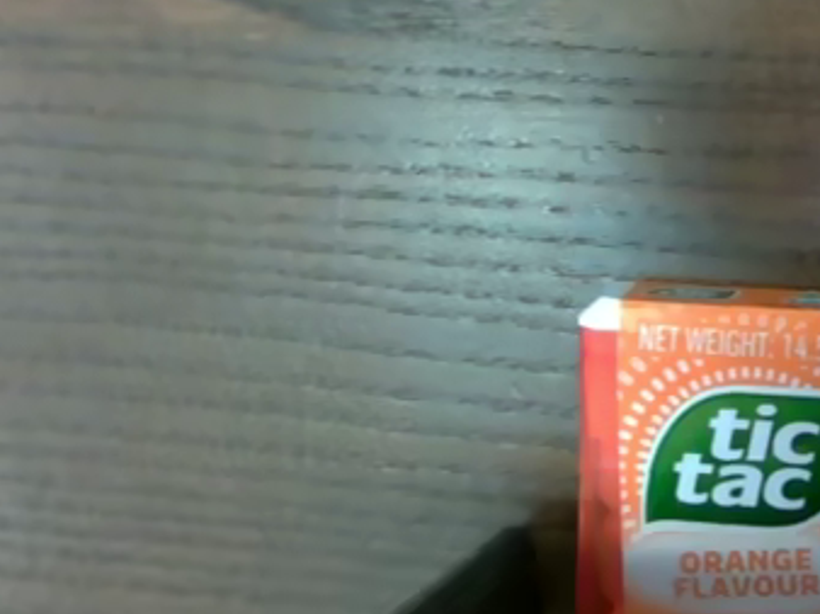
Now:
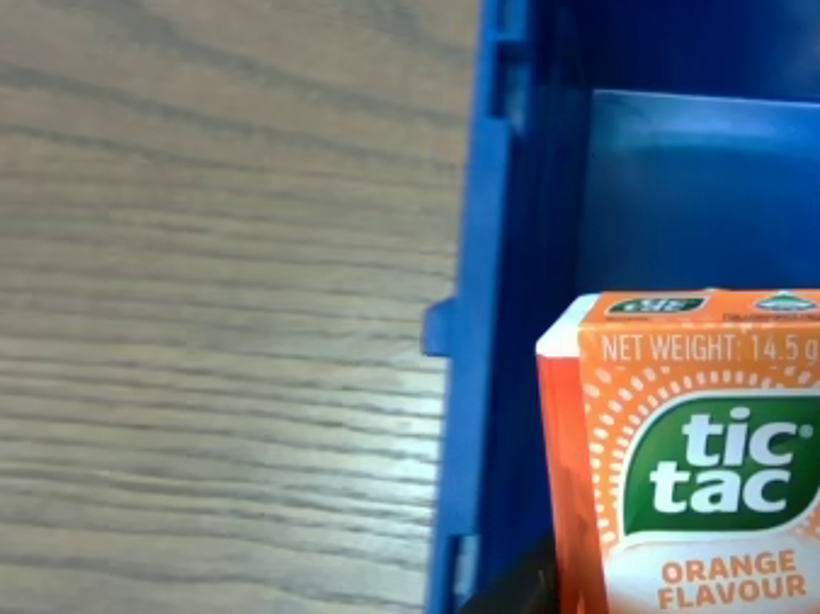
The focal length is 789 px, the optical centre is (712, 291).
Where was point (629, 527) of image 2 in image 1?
moved
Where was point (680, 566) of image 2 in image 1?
moved
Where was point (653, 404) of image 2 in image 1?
moved
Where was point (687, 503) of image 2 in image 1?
moved
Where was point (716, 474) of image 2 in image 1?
moved
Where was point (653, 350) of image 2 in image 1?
moved
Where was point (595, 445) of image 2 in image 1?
moved
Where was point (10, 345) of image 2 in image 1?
out of view
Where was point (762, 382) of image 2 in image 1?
moved
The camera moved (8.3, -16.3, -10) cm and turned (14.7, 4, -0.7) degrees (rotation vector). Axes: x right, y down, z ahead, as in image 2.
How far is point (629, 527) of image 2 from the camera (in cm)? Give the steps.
Match in image 1: it moved, so can't triangulate
Estimated depth ≈ 7.2 cm
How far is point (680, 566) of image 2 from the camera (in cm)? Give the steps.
Match in image 1: it moved, so can't triangulate
Estimated depth ≈ 7.3 cm
